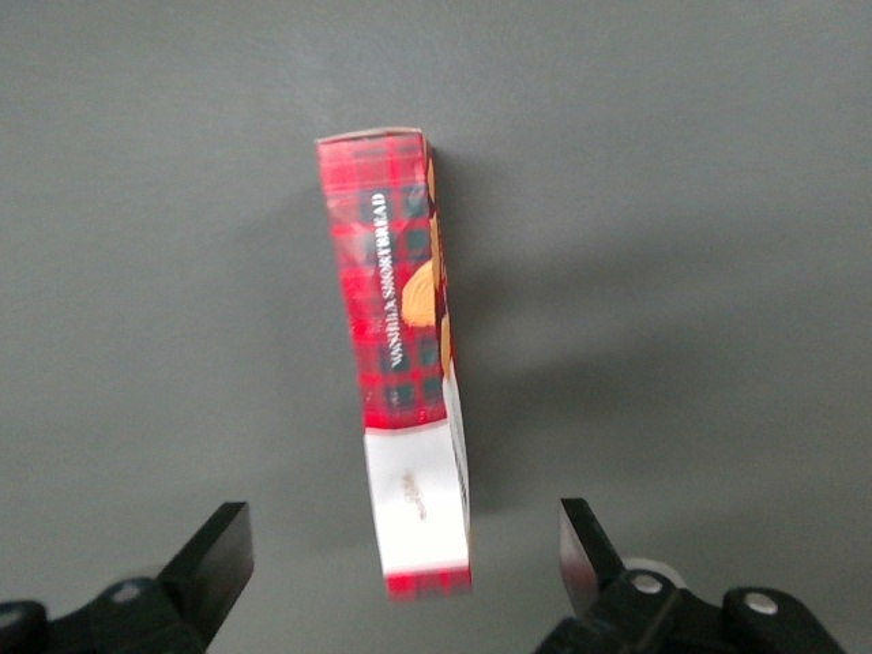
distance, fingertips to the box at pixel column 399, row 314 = 8.2 centimeters
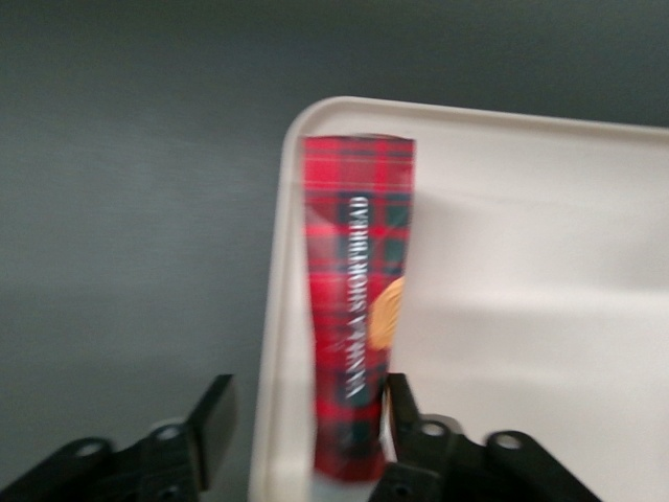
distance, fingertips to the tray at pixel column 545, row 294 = 16.6 centimeters
